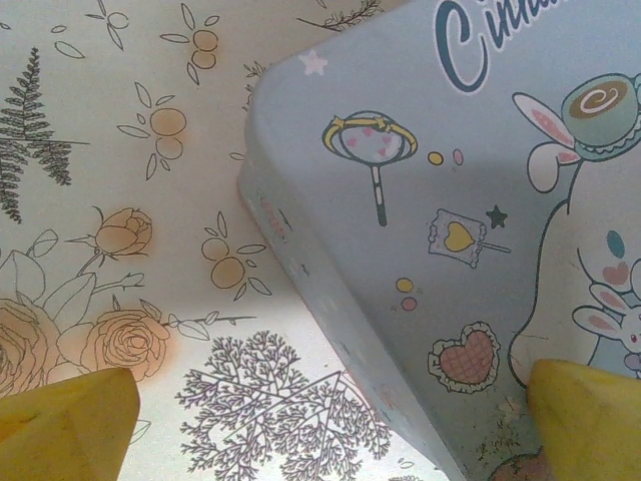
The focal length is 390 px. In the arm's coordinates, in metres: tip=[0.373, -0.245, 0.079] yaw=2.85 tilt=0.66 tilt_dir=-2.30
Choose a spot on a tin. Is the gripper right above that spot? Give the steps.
Tin: at (451, 199)
Where the gripper would land: (281, 350)
Gap right in the image ≈ 0.025 m
Gap up in the image ≈ 0.043 m
Image right, in the arm's axes = (cos(yaw), sin(yaw)) = (cos(2.85), sin(2.85)) = (-0.958, 0.287)
Image up, in the arm's axes = (-sin(yaw), cos(yaw)) = (-0.287, -0.958)
Move = gap right × image right + gap up × image up = 0.025 × (-0.958, 0.287) + 0.043 × (-0.287, -0.958) = (-0.036, -0.034) m
Goal = tip + move = (0.373, -0.245) + (-0.036, -0.034) = (0.337, -0.279) m
Distance to move = √((-0.036)² + (-0.034)²) = 0.050 m
Lined up (within 0.02 m)? 0.050 ≥ 0.02, so no
